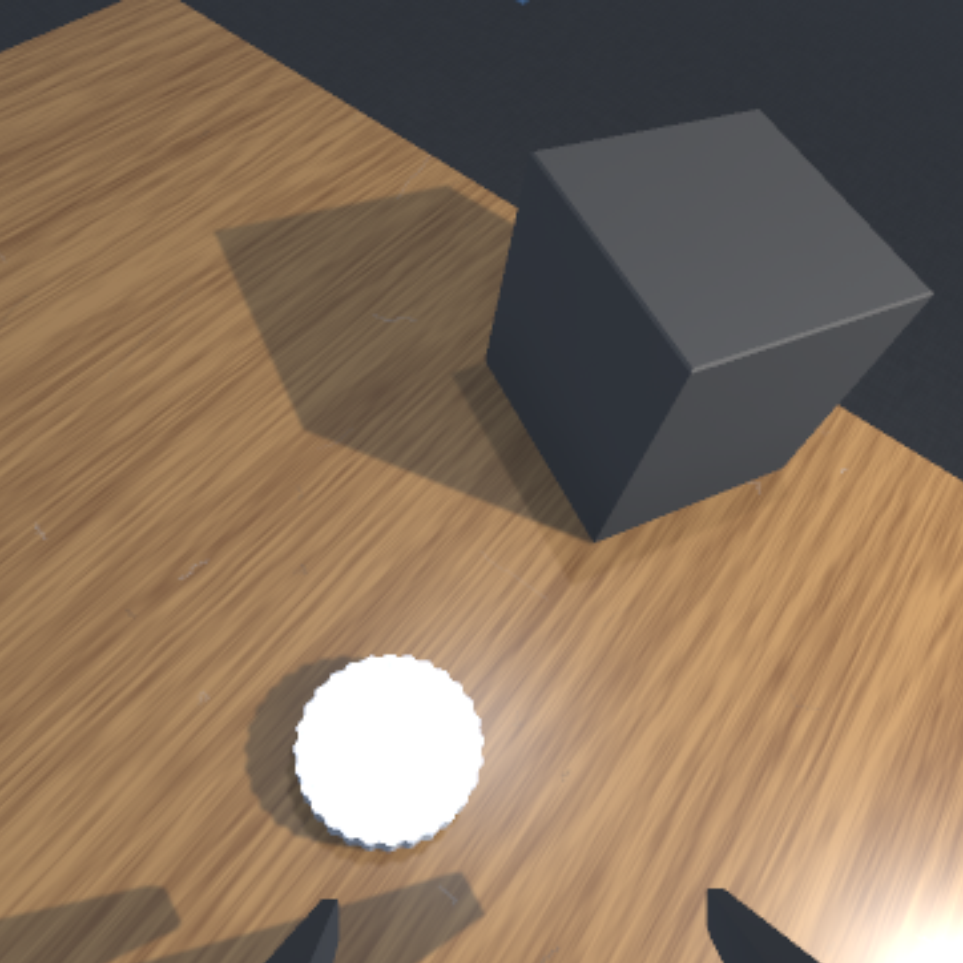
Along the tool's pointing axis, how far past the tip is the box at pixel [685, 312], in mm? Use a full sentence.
To be level with the box at pixel [685, 312], the gripper must still advance 26mm.
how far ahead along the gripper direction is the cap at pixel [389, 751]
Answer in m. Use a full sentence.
The remaining forward travel before the fingers are even with the cap at pixel [389, 751] is 0.040m.
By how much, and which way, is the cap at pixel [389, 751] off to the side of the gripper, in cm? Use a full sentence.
To be in line with the cap at pixel [389, 751], the fingertips should slide 3.2cm to the left.
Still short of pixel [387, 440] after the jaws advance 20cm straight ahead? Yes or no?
No
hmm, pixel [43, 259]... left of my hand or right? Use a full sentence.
To reach pixel [43, 259], the hand has to go left.
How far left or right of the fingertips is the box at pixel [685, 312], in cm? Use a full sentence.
Centering the tool tip on the box at pixel [685, 312] calls for a sideways translation of 4.1cm to the right.
